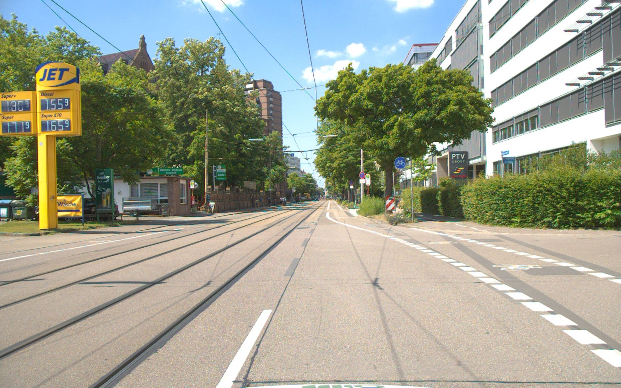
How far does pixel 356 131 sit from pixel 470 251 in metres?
17.2

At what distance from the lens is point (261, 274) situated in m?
10.6

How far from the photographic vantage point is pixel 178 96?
66981mm

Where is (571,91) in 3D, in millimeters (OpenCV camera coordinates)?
(15838, -5821, 32265)

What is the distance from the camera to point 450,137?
27515mm

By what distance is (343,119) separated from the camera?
3826 centimetres

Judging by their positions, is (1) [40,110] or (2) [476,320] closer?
(2) [476,320]

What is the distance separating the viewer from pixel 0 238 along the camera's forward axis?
24.2 m

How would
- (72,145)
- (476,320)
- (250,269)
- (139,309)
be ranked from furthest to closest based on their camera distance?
(72,145), (250,269), (139,309), (476,320)

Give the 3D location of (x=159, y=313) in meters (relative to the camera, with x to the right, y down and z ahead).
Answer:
(-2.11, 1.58, 7.08)

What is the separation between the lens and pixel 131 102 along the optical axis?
1353 inches

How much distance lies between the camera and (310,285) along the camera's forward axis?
8.94m

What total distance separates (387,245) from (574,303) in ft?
28.0

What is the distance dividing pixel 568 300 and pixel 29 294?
8.59m

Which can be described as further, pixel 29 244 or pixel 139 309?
pixel 29 244

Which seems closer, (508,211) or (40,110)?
(508,211)

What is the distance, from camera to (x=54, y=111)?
25176 mm

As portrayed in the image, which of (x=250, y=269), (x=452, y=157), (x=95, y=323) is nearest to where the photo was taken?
(x=95, y=323)

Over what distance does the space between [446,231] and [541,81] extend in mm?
21090

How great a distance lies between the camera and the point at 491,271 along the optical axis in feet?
32.4

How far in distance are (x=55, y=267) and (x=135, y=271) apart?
106 inches

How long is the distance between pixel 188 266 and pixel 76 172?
2292 cm

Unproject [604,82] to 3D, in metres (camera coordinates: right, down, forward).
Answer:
(15.78, -5.62, 28.58)
